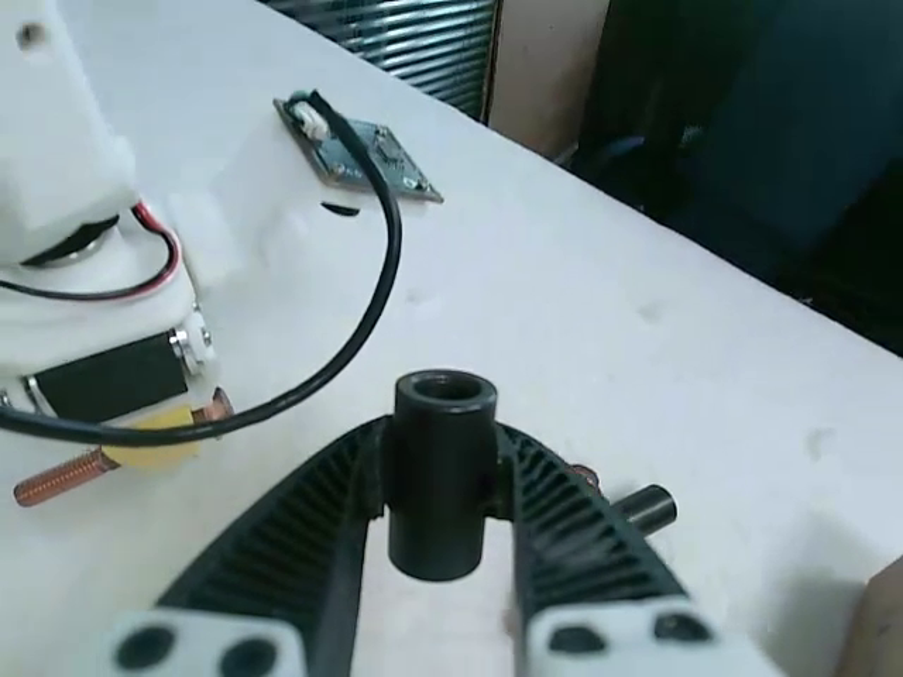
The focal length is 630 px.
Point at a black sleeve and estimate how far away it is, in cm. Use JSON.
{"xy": [440, 473], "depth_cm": 11.8}
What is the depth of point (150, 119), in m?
0.448
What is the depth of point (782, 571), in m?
0.282
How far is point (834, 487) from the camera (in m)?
0.326
